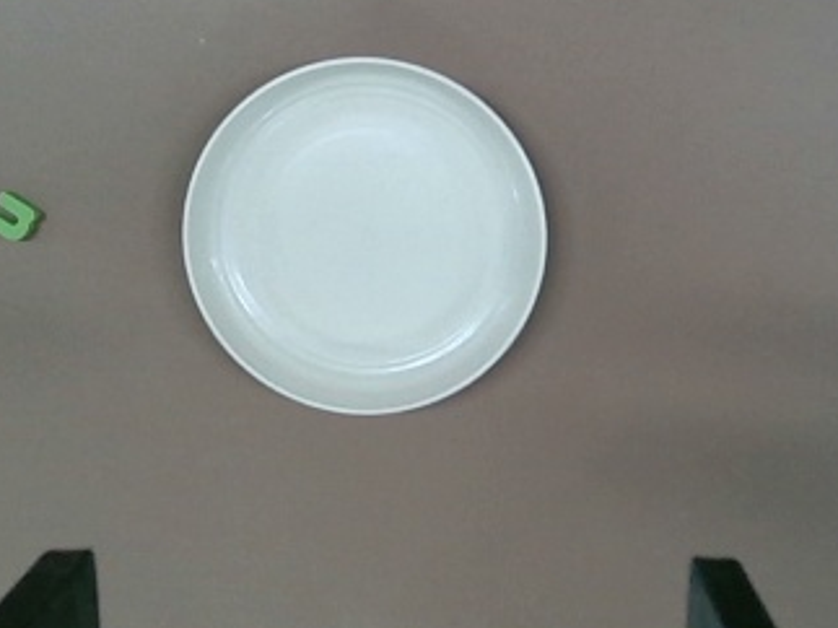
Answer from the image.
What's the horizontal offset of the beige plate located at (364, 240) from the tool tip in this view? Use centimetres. Should be 4.4 cm to the left.
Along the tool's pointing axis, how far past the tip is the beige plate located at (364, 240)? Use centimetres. It's 40.8 cm.
